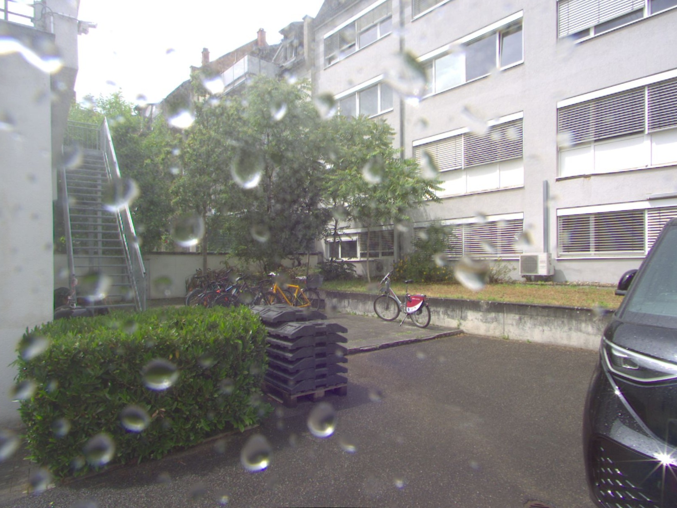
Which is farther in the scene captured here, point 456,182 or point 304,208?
point 304,208

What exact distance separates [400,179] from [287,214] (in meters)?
3.85

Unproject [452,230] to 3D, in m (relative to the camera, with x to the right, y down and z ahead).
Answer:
(3.76, -0.73, 13.83)

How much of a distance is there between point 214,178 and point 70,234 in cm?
597

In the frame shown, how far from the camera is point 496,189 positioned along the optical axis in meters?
14.2

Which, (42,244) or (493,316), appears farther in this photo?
(493,316)

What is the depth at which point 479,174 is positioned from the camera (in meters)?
14.6

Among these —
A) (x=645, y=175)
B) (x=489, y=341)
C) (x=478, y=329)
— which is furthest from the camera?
(x=645, y=175)

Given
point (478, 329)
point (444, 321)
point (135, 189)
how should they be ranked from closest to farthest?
point (478, 329), point (444, 321), point (135, 189)

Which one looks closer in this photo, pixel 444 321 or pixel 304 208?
pixel 444 321

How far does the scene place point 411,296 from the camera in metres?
9.01

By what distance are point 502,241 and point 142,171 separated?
13.1 meters

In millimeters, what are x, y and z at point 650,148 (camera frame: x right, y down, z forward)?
(8100, -2629, 11148)

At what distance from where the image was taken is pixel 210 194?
11.9 meters

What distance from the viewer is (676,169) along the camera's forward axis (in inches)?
418

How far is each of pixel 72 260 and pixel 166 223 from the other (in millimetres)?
8463

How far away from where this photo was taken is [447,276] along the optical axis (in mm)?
13639

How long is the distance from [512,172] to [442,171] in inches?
102

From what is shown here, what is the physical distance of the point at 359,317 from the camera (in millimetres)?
10701

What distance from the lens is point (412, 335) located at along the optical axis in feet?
26.7

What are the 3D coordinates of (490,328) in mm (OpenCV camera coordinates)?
(2988, 1410, 8277)

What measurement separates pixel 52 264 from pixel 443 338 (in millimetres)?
6589

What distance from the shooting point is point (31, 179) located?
14.3 feet
